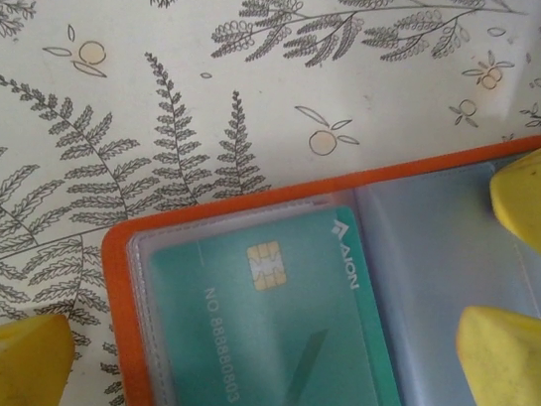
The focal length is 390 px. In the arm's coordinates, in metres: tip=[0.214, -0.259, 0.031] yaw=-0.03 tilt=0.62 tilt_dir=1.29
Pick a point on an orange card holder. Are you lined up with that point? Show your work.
Orange card holder: at (117, 326)
Where the gripper would land if lowered vertically: (260, 325)
Gap right in the image ≈ -0.036 m
Gap up in the image ≈ 0.001 m
Image right, in the arm's axes = (cos(yaw), sin(yaw)) = (cos(-0.03), sin(-0.03)) = (1.000, -0.030)
Image up, in the arm's axes = (-sin(yaw), cos(yaw)) = (0.030, 1.000)
Move = gap right * image right + gap up * image up = -0.036 * (1.000, -0.030) + 0.001 * (0.030, 1.000) = (-0.036, 0.002) m
New position = tip + move = (0.214, -0.259) + (-0.036, 0.002) = (0.178, -0.257) m
Length of the move = sqrt((-0.036)^2 + 0.002^2) = 0.036 m
Lined up (within 0.02 m)? 0.036 >= 0.02, so no
